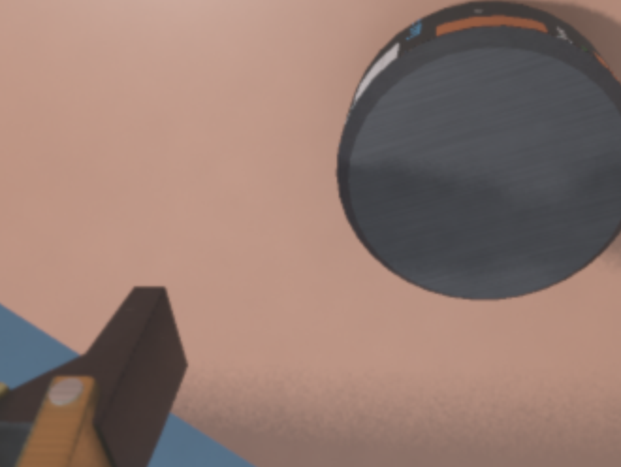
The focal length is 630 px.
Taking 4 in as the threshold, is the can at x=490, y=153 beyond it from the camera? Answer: yep
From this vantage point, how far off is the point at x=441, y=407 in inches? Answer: 10.4
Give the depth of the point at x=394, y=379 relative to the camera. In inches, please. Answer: 10.3
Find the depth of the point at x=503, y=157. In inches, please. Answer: 6.3
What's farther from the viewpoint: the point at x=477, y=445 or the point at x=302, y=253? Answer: point at x=477, y=445
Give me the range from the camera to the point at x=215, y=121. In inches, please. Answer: 8.3
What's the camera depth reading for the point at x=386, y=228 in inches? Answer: 7.1
